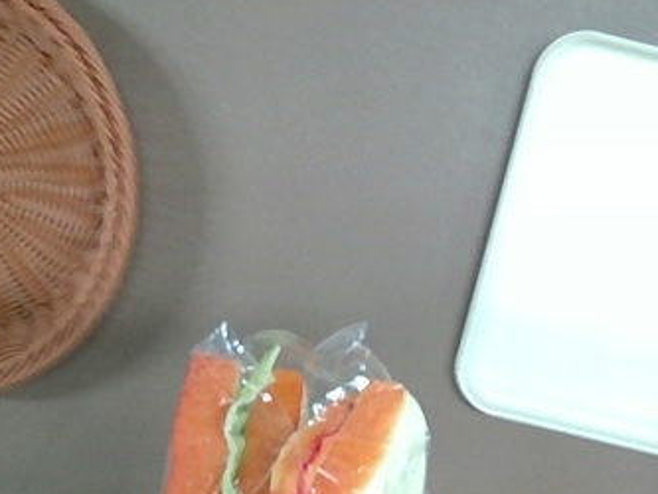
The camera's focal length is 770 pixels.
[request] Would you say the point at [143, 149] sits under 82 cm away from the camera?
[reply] yes
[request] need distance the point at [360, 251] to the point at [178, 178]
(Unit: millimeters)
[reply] roughly 138 mm
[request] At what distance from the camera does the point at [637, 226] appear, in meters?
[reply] Roughly 0.518 m from the viewpoint.
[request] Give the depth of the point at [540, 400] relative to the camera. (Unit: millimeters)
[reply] It's roughly 534 mm from the lens.
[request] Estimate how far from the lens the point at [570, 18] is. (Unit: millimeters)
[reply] It's about 515 mm away.
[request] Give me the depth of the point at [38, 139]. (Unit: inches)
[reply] Roughly 21.3 in.
